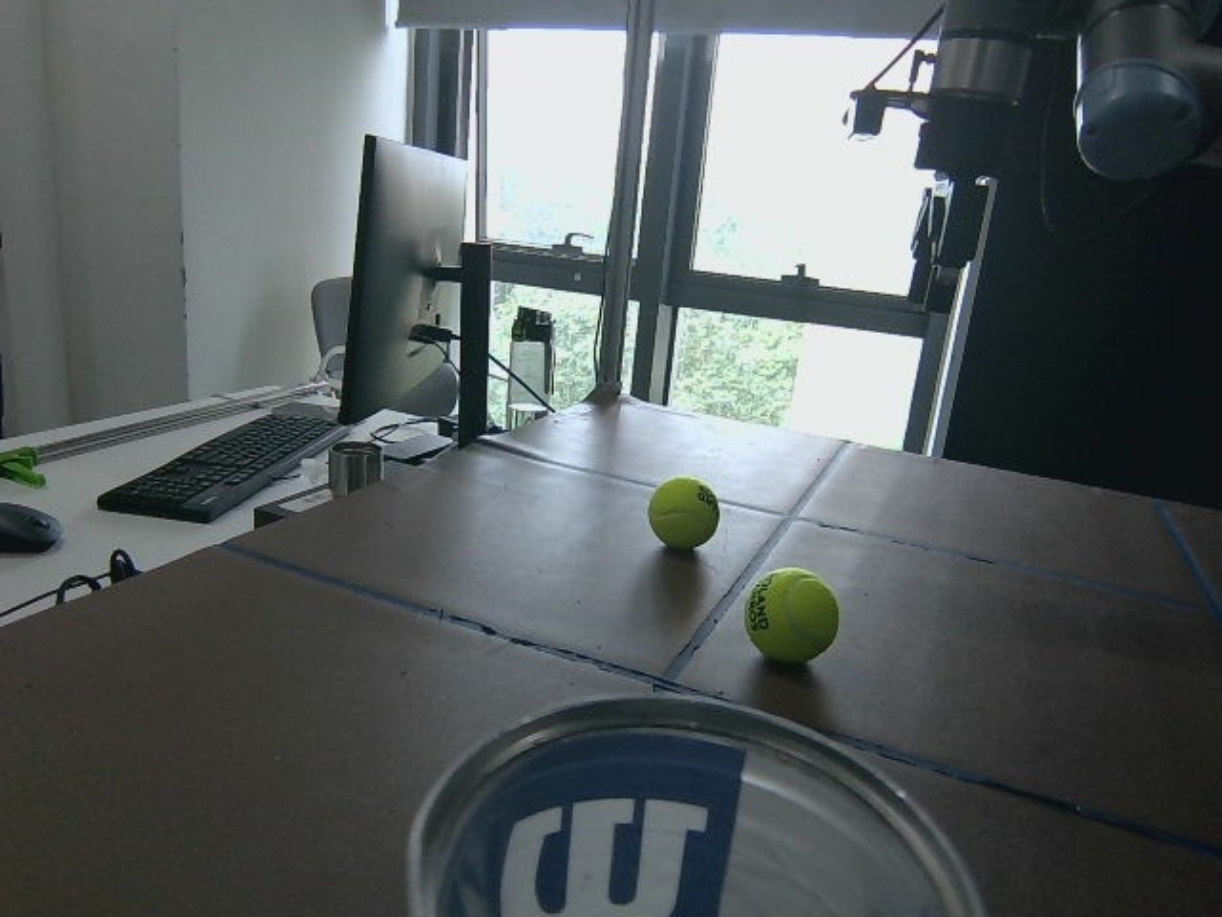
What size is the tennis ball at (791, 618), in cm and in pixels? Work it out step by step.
True size ≈ 6.5 cm
Edges: (791, 568), (791, 661)
Size in the image = 661 − 568 = 93 px
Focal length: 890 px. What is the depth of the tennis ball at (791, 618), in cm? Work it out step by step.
Depth = focal length × true size ÷ size in the image = 890 × 6.5 ÷ 93 = 62.2 cm
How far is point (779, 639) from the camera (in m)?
0.620
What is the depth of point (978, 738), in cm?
56.7
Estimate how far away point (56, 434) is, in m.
1.274
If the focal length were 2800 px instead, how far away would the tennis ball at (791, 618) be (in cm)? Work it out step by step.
Depth = focal length × true size ÷ size in the image = 2800 × 6.5 ÷ 93 = 195.7 cm
